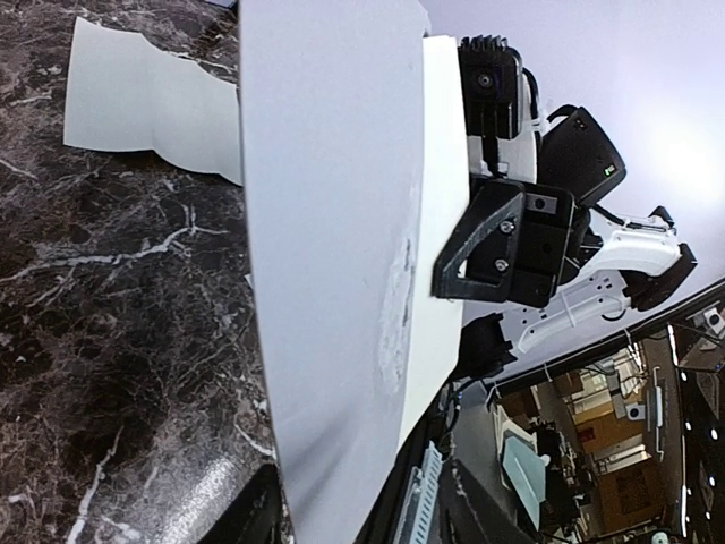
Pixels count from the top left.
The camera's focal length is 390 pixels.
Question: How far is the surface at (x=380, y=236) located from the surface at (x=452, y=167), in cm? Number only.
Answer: 6.4

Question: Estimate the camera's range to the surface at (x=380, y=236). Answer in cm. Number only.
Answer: 9.8

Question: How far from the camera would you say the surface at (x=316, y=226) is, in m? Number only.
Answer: 0.070

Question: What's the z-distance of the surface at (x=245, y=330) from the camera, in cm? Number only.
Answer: 33.9

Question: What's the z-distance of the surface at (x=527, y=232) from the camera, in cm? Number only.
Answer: 20.8

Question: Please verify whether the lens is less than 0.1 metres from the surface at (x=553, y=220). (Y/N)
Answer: N.

